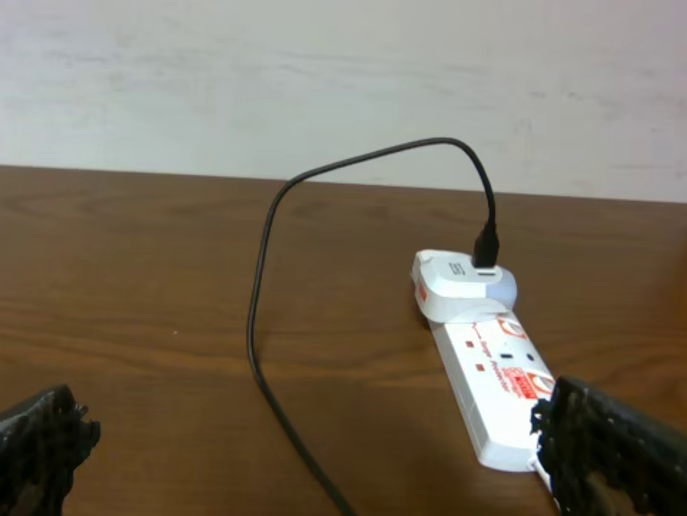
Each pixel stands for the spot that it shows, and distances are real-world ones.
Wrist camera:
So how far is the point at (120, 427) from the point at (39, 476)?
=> 21.5 centimeters.
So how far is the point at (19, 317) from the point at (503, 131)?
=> 55.8 centimeters.
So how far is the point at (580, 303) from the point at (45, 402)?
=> 43.8 centimeters.
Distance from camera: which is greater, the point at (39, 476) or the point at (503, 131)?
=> The point at (503, 131).
